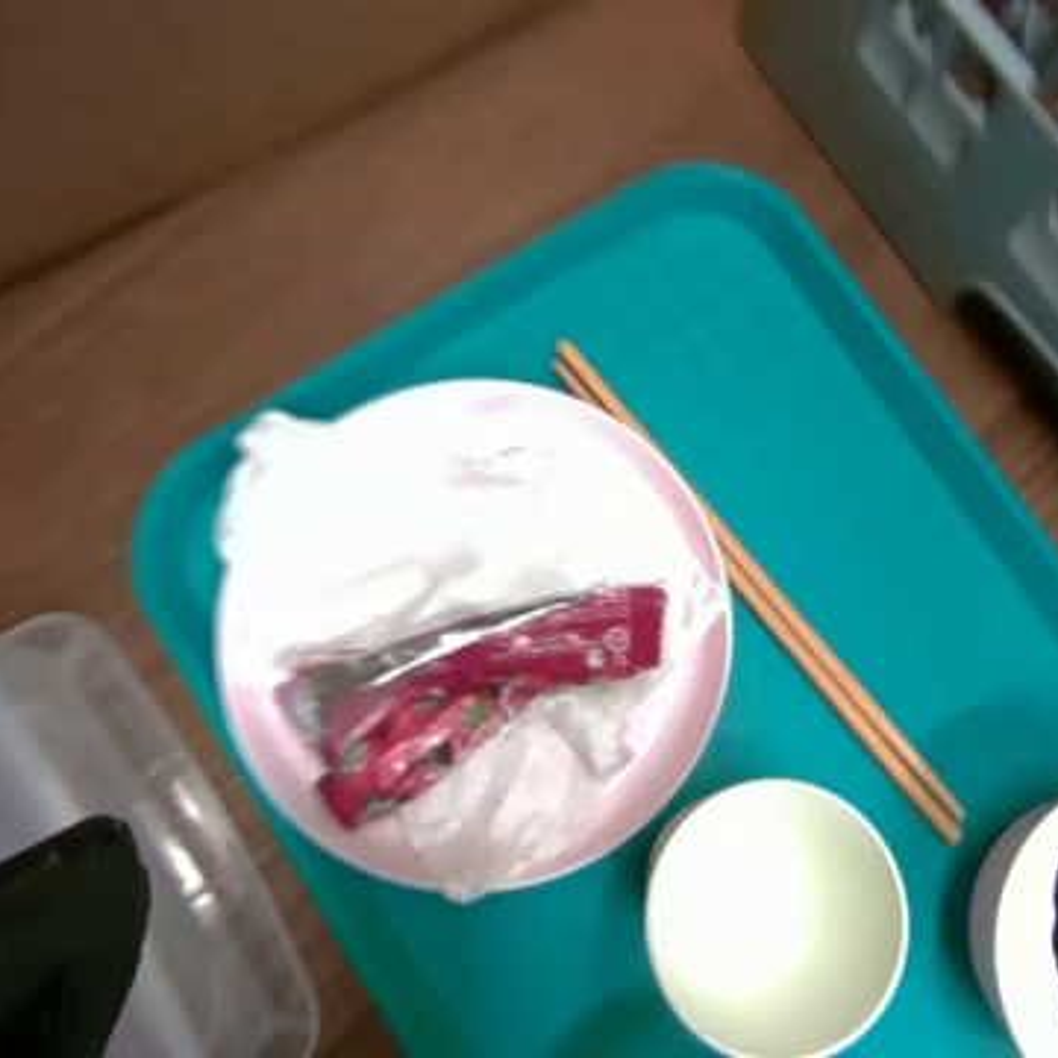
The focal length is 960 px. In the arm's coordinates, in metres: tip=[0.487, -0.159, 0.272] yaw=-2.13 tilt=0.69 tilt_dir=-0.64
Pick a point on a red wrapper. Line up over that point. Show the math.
Red wrapper: at (409, 703)
Spot straight below the gripper: (556, 787)
Offset right in the image ≈ -0.051 m
Offset up in the image ≈ 0.028 m
Image right, in the arm's axes = (cos(yaw), sin(yaw)) = (cos(-2.13), sin(-2.13)) = (-0.531, -0.848)
Image up, in the arm's axes = (-sin(yaw), cos(yaw)) = (0.848, -0.531)
Move = offset right · image right + offset up · image up = -0.051 · (-0.531, -0.848) + 0.028 · (0.848, -0.531) = (0.051, 0.028) m
New position = tip + move = (0.487, -0.159) + (0.051, 0.028) = (0.538, -0.131) m
Length of the move = √(0.051² + 0.028²) = 0.058 m
Lined up before the move (within 0.02 m)? 0.058 ≥ 0.02, so no
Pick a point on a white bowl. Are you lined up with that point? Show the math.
White bowl: at (774, 883)
Spot straight below the gripper: (556, 787)
Offset right in the image ≈ 0.063 m
Offset up in the image ≈ -0.024 m
Image right, in the arm's axes = (cos(yaw), sin(yaw)) = (cos(-2.13), sin(-2.13)) = (-0.531, -0.848)
Image up, in the arm's axes = (-sin(yaw), cos(yaw)) = (0.848, -0.531)
Move = offset right · image right + offset up · image up = 0.063 · (-0.531, -0.848) + (-0.024) · (0.848, -0.531) = (-0.054, -0.041) m
New position = tip + move = (0.487, -0.159) + (-0.054, -0.041) = (0.433, -0.200) m
Length of the move = √((-0.054)² + (-0.041)²) = 0.068 m
Lined up (within 0.02 m)? 0.068 ≥ 0.02, so no
